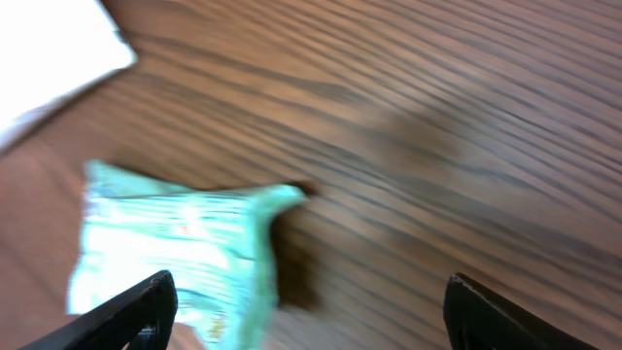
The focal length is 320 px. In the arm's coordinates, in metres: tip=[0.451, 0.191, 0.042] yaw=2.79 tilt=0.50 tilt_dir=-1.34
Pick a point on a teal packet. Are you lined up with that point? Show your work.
Teal packet: pixel (160, 227)
Going straight down, the gripper lands at: (339, 250)
Offset right in the image: about -0.078 m
Offset up in the image: about 0.010 m
Image right, in the arm's axes = (cos(yaw), sin(yaw)) = (cos(2.79), sin(2.79)) = (-0.939, 0.344)
Image up, in the arm's axes = (-sin(yaw), cos(yaw)) = (-0.344, -0.939)
Move = offset right * image right + offset up * image up = -0.078 * (-0.939, 0.344) + 0.010 * (-0.344, -0.939) = (0.070, -0.036) m
Goal = tip + move = (0.451, 0.191) + (0.070, -0.036) = (0.521, 0.155) m
Length of the move = sqrt(0.070^2 + (-0.036)^2) = 0.079 m
Lined up (within 0.02 m)? 0.079 >= 0.02, so no
